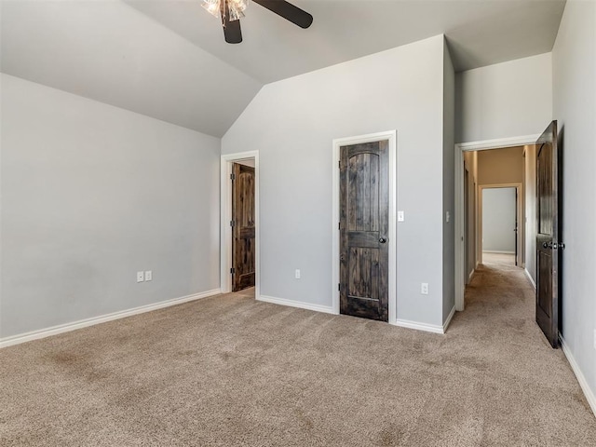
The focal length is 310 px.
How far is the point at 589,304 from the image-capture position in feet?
6.33

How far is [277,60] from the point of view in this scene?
3.48 m

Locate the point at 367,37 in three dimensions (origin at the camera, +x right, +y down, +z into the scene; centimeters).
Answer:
(67, -181, 303)

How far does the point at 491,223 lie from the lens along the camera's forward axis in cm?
1024

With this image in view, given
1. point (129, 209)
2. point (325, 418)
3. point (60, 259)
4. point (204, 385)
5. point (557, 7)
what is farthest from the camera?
point (129, 209)

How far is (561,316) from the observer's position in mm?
2732

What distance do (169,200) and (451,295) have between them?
11.9ft

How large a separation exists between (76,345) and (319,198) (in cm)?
280

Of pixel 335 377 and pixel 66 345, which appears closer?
pixel 335 377

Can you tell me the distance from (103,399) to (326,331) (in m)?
1.88

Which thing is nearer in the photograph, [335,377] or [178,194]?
[335,377]

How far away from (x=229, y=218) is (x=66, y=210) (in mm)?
2057

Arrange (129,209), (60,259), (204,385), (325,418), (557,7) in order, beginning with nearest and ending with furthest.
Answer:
(325,418), (204,385), (557,7), (60,259), (129,209)

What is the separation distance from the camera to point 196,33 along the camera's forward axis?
2926mm

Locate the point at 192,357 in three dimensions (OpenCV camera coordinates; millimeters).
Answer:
(-850, 1075, 2504)

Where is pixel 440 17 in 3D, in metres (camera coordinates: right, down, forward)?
(1.24, -1.80, 2.72)

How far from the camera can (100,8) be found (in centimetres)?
249

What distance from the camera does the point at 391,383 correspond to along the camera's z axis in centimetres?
208

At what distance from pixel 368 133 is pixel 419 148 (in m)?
0.59

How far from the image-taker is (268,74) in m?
3.88

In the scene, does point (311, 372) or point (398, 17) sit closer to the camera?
point (311, 372)

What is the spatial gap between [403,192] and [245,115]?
248 centimetres

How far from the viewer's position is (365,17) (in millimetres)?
2703
